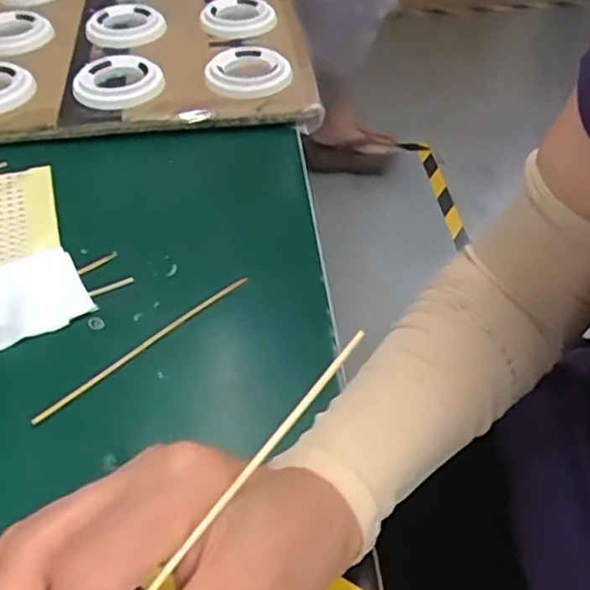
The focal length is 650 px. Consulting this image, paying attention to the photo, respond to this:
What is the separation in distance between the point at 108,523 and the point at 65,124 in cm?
39.8

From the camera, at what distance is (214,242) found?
0.659 m

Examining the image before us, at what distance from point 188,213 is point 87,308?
235 mm

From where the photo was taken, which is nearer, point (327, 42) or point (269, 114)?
point (269, 114)

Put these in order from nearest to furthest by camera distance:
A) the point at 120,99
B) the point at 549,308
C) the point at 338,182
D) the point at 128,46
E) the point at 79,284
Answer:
the point at 549,308, the point at 79,284, the point at 120,99, the point at 128,46, the point at 338,182

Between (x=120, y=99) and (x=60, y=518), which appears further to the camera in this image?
(x=120, y=99)

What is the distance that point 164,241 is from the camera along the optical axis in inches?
23.82

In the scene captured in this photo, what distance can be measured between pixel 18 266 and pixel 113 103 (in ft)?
0.616

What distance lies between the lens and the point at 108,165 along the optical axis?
50.7 cm

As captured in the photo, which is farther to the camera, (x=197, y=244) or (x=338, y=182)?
(x=338, y=182)

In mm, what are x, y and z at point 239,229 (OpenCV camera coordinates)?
(-58, -68, 670)

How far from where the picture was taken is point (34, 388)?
0.343 metres

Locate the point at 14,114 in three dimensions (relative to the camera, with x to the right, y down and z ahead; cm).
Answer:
(-22.4, -14.4, 51.4)

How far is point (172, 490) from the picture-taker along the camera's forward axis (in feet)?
0.607

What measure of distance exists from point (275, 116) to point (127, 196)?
0.137m

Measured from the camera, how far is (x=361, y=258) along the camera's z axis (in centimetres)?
199.6

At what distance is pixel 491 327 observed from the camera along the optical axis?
0.328 meters

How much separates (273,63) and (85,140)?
0.169m

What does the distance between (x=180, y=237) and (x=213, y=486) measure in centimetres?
45.0

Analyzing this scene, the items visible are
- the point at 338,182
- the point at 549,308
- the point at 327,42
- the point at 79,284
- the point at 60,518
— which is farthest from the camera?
the point at 338,182

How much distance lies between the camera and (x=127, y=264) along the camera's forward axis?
0.597 metres

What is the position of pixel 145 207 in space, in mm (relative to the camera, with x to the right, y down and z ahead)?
(-128, -75, 551)

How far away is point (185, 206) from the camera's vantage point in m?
0.586
